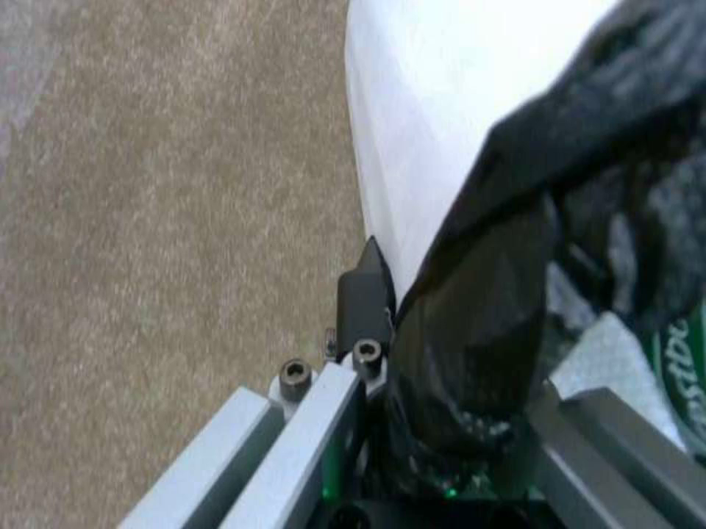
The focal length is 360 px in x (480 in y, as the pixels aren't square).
How far is point [232, 86] from where the picture was taken?
[A] 218 mm
[B] 332 mm
[C] 505 mm
[D] 144 mm
Answer:
B
Give me the range from the camera to point [252, 336].
[A] 316 mm
[B] 162 mm
Answer:
A
Which sits closer to the camera, point [577, 454] or point [196, 117], in this frame?
[A] point [577, 454]
[B] point [196, 117]
Answer:
A
